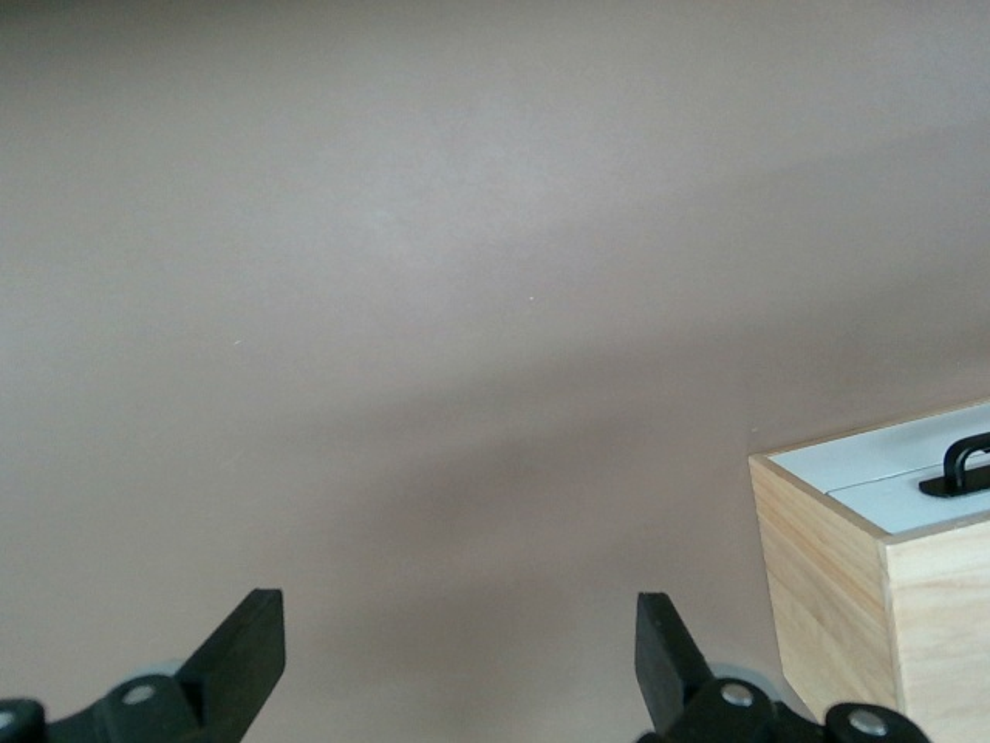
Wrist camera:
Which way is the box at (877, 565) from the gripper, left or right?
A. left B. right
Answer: B
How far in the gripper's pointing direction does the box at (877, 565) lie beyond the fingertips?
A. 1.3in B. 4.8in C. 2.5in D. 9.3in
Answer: D
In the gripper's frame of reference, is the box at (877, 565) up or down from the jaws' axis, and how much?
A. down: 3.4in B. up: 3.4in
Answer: A
